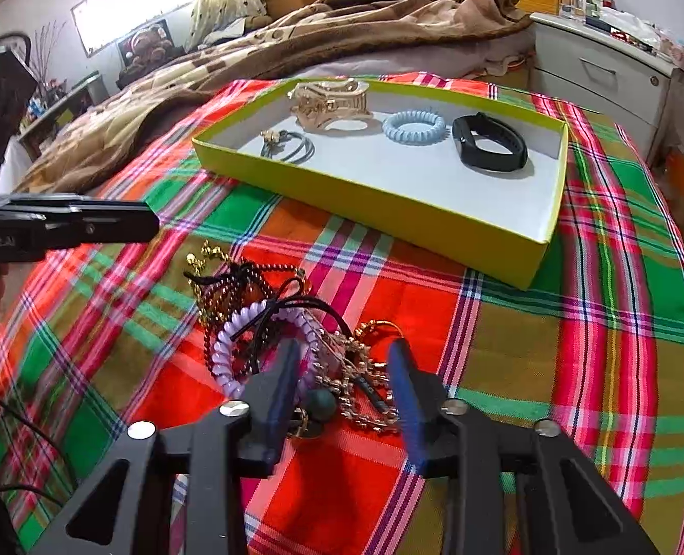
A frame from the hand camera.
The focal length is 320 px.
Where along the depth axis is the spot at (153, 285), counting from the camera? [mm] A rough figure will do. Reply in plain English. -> 184 mm.
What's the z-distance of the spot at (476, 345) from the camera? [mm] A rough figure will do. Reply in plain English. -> The camera is 128 mm from the spot at (476, 345).
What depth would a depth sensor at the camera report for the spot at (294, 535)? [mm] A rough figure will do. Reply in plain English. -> 91 mm.
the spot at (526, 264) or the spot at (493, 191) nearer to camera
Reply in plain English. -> Pretty sure it's the spot at (526, 264).
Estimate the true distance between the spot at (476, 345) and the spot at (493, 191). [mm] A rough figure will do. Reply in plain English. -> My estimate is 107 mm.
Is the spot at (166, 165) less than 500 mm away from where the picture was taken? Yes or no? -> Yes.
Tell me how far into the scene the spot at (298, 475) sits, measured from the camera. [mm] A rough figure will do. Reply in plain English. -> 107 mm, roughly.
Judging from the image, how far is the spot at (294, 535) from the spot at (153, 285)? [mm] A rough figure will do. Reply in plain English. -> The distance is about 171 mm.
